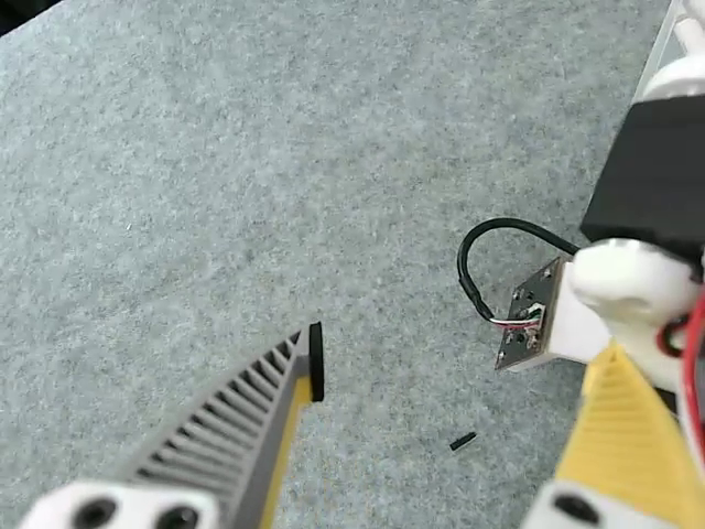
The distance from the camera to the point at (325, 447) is 25.2 centimetres.
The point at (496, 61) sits 28.9 centimetres from the camera.
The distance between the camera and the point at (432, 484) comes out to 23.3 centimetres.
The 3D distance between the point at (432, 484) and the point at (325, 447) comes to 5.4 centimetres.
